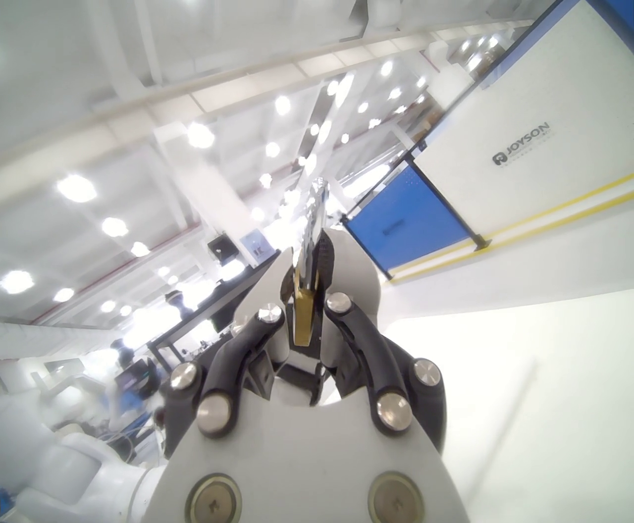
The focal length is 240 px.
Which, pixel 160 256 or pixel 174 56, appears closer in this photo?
pixel 174 56

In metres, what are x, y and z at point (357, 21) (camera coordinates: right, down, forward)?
(0.787, -3.700, 3.597)

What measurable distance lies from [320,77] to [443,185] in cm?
250.4

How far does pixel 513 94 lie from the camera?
1437 mm

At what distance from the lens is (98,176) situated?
2850 mm

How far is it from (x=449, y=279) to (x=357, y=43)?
13.099 feet

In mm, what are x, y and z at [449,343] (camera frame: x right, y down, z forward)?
(267, 176, 442)

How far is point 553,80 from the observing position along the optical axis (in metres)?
1.25

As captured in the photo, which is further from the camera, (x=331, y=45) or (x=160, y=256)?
(x=160, y=256)

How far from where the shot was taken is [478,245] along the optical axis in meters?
2.24

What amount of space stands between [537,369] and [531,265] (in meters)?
1.63

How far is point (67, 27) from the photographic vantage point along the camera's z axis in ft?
5.78

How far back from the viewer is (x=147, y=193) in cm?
361.4

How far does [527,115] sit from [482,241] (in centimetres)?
113.2

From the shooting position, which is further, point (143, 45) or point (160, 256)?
point (160, 256)

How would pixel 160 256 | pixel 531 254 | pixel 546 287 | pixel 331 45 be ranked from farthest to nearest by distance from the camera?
pixel 160 256
pixel 331 45
pixel 531 254
pixel 546 287

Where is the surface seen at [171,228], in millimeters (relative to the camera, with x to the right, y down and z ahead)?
(-2722, -468, 4677)

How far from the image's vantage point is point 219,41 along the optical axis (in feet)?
8.89

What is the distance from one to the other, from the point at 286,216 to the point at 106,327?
198.93 inches

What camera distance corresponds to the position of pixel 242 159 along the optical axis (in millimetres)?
4231

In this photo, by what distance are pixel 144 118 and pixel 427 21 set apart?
17.436ft

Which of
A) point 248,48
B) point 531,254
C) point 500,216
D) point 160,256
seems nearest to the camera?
point 531,254

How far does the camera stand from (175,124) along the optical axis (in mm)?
2621
